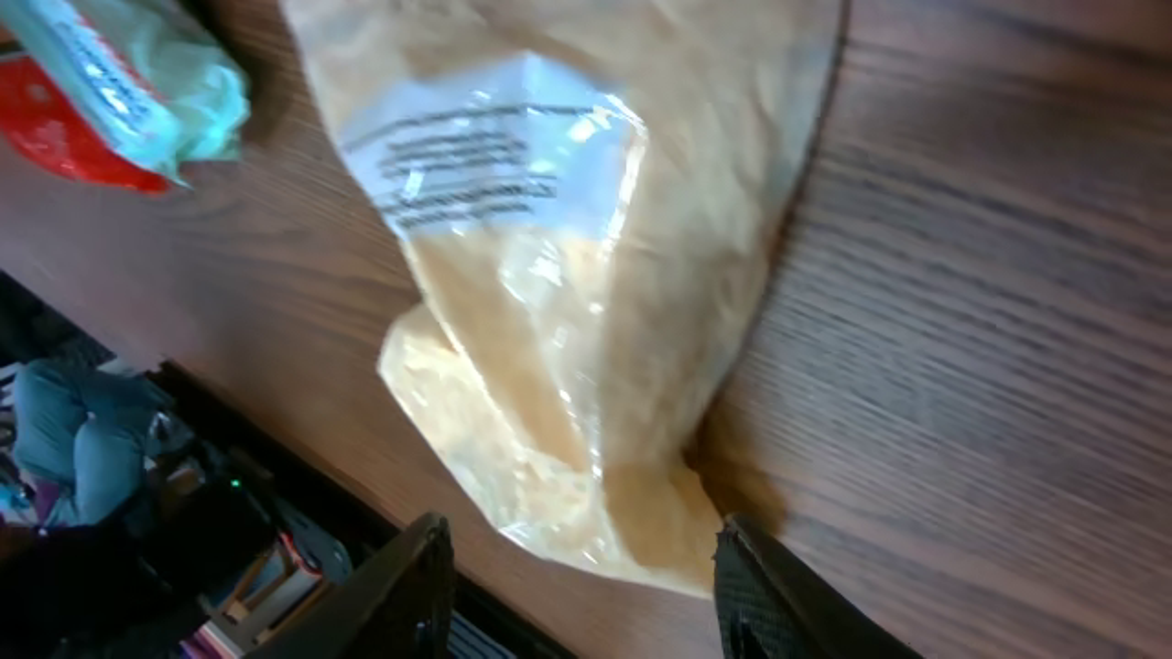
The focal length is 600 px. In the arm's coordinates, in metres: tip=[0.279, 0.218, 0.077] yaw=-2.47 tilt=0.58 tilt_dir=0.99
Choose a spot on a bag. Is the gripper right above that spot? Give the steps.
Bag: pixel (572, 136)
Spot straight below the gripper: (732, 338)
Offset right in the picture ≈ -0.031 m
Offset up in the picture ≈ 0.049 m
Picture right, in the arm's axes = (cos(yaw), sin(yaw)) = (cos(-2.47), sin(-2.47)) = (-0.783, -0.622)
Picture up, in the arm's axes = (-sin(yaw), cos(yaw)) = (0.622, -0.783)
Move = offset right × picture right + offset up × picture up = -0.031 × (-0.783, -0.622) + 0.049 × (0.622, -0.783) = (0.055, -0.019) m
Target = tip + move = (0.279, 0.218) + (0.055, -0.019) = (0.334, 0.199) m
Distance to move = √(0.055² + (-0.019)²) = 0.058 m
Lined up (within 0.02 m)? 0.058 ≥ 0.02, so no
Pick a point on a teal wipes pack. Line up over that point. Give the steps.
Teal wipes pack: pixel (136, 63)
Spot straight below the gripper: (732, 338)
Offset right in the picture ≈ -0.202 m
Offset up in the picture ≈ 0.044 m
Picture right, in the arm's axes = (cos(yaw), sin(yaw)) = (cos(-2.47), sin(-2.47)) = (-0.783, -0.622)
Picture up, in the arm's axes = (-sin(yaw), cos(yaw)) = (0.622, -0.783)
Move = offset right × picture right + offset up × picture up = -0.202 × (-0.783, -0.622) + 0.044 × (0.622, -0.783) = (0.186, 0.091) m
Target = tip + move = (0.279, 0.218) + (0.186, 0.091) = (0.465, 0.309) m
Distance to move = √(0.186² + 0.091²) = 0.207 m
Lined up to begin with (within 0.02 m)? 0.207 ≥ 0.02, so no
